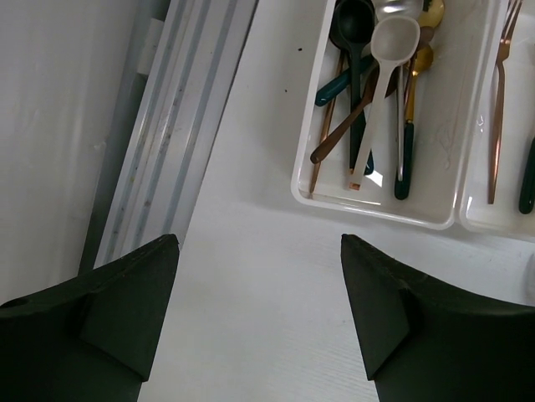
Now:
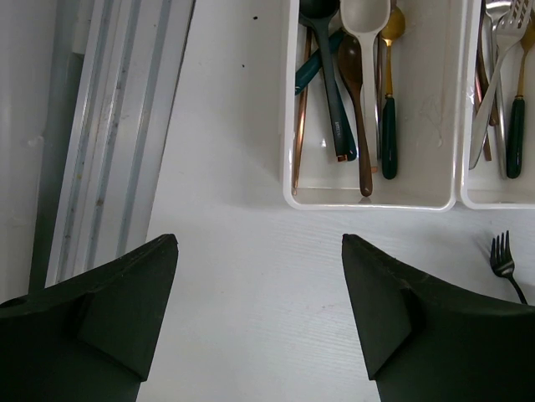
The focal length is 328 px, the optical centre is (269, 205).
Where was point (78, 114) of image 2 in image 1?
[137, 125]
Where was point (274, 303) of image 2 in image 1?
[296, 312]
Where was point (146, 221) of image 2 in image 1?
[187, 222]
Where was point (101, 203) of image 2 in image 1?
[149, 204]
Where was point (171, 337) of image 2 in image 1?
[198, 333]
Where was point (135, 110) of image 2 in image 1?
[187, 124]
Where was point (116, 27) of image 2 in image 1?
[178, 53]
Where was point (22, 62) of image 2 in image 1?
[98, 79]
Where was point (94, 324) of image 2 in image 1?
on the gripper
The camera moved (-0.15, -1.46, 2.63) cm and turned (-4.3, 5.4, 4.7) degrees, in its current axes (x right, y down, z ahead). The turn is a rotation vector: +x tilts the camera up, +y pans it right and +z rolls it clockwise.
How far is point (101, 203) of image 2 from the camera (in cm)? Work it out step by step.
Match in image 1: (149, 204)
Lens distortion: small
Corrected for the turn = (149, 204) rotated by (4.3, -5.4, -4.7) degrees = (112, 190)
Parallax in y = 190 - 203 = -13 px
Pixels from centre = 190 - 205 = -15 px
Depth = (focal length * move down - pixels from centre * move ahead) / parallax = (328 * (-1.46) - (-15) * 2.63) / (-13) = (-478.88 - (-39.45)) / (-13) = -439.43 / (-13) = 33.8 cm
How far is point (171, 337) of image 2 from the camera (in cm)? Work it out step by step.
Match in image 1: (198, 333)
Lens distortion: small
Corrected for the turn = (198, 333) rotated by (4.3, -5.4, -4.7) degrees = (177, 315)
Parallax in y = 315 - 337 = -22 px
Pixels from centre = 315 - 205 = 110 px
Depth = (focal length * move down - pixels from centre * move ahead) / parallax = (328 * (-1.46) - 110 * 2.63) / (-22) = (-478.88 - 289.3) / (-22) = -768.18 / (-22) = 34.9 cm
